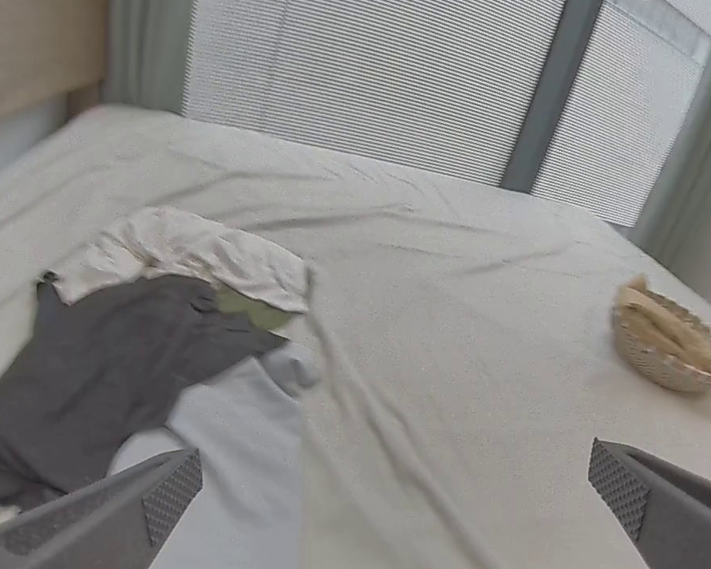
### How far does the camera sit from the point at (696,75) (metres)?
1.415 meters

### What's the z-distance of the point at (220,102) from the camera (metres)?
1.318 meters

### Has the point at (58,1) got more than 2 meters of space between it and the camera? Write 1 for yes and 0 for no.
0

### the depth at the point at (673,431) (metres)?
0.520 meters

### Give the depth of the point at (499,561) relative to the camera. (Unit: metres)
0.335 meters

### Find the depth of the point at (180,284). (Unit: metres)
0.485 meters

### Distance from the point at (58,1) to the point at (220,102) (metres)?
0.636 meters

